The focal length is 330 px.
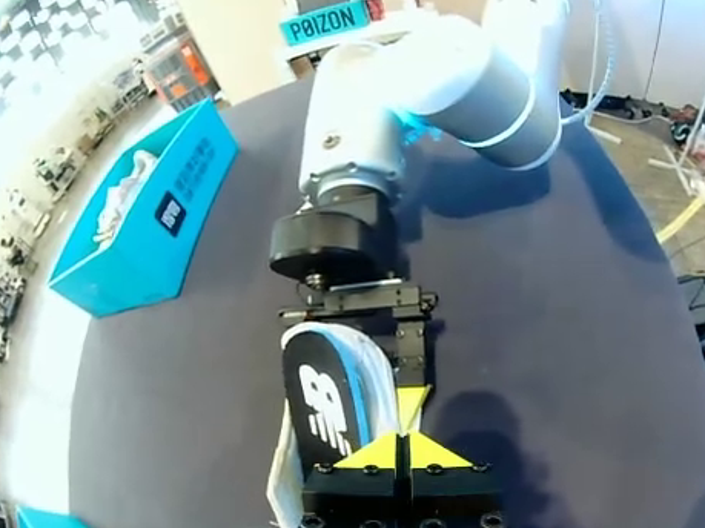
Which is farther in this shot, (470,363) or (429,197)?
(429,197)

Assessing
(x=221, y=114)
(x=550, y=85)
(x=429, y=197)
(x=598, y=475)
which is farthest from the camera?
(x=221, y=114)

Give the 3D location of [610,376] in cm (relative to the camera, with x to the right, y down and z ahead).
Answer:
(22.3, 9.3, 20.4)

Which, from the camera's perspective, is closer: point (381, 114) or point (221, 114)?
point (381, 114)

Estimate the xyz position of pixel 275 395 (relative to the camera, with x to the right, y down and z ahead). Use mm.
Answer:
(-81, 128, 302)

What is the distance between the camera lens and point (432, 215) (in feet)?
1.204

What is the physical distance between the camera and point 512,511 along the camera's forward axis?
0.175 metres

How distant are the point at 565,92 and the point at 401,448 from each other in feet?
7.554

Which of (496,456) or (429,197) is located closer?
(496,456)

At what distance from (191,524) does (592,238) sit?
55.5 centimetres

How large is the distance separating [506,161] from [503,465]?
0.916ft

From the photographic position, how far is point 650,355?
7.74 inches

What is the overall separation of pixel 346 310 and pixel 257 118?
0.657m

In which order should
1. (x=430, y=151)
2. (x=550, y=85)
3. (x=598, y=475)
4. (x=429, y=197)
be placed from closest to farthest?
(x=598, y=475), (x=550, y=85), (x=429, y=197), (x=430, y=151)

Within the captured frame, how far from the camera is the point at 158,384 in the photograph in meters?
0.362

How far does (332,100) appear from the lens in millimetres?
280

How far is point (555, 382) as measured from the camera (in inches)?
8.75

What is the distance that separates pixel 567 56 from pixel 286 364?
2.212 meters

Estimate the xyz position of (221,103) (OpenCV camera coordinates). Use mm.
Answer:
(-1642, -1977, 3403)

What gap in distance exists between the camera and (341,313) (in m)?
0.247

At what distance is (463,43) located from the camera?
0.638 ft

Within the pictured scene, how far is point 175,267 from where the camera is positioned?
17.42 inches

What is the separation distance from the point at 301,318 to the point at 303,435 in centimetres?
10.8
